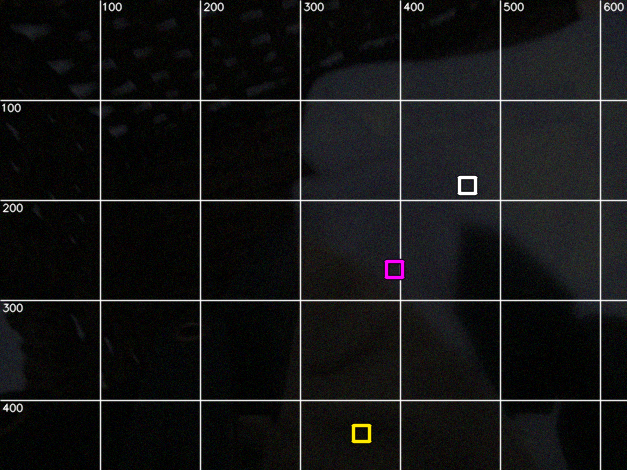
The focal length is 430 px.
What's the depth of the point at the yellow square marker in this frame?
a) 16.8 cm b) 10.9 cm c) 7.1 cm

b) 10.9 cm

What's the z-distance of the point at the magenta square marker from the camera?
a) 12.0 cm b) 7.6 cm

a) 12.0 cm

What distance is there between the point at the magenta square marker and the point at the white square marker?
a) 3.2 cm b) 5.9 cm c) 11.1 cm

a) 3.2 cm

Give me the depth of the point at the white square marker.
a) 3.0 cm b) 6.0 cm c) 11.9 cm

c) 11.9 cm

